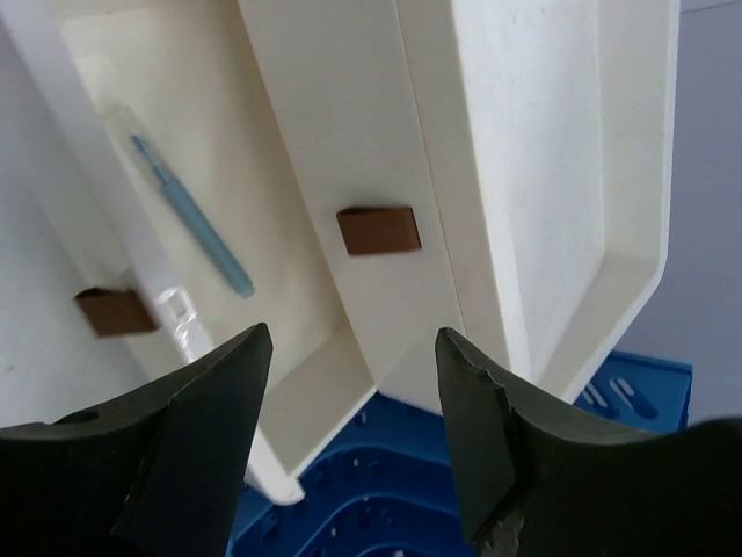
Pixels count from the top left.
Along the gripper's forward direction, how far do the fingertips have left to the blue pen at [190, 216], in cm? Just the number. 11.0
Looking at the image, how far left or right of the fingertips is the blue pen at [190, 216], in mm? left 97
